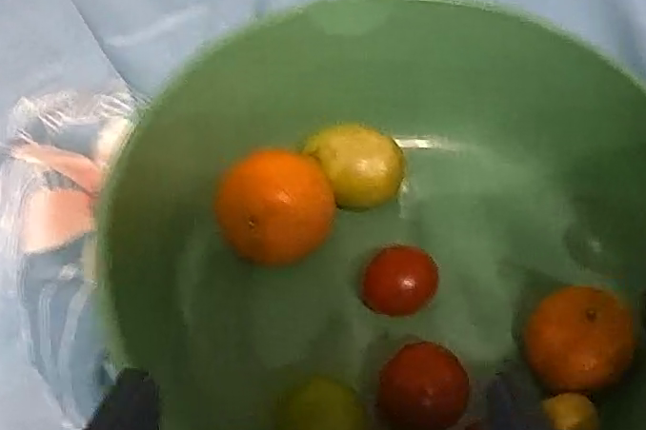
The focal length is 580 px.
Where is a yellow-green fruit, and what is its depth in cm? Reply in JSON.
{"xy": [357, 166], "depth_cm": 23.5}
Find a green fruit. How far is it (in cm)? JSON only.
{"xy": [324, 428], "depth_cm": 17.6}
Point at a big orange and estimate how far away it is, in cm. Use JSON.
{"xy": [276, 206], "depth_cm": 21.4}
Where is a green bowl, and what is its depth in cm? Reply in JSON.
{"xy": [519, 29], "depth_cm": 21.6}
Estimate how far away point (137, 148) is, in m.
0.181
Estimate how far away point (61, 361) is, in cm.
19.6
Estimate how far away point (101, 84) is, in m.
0.287
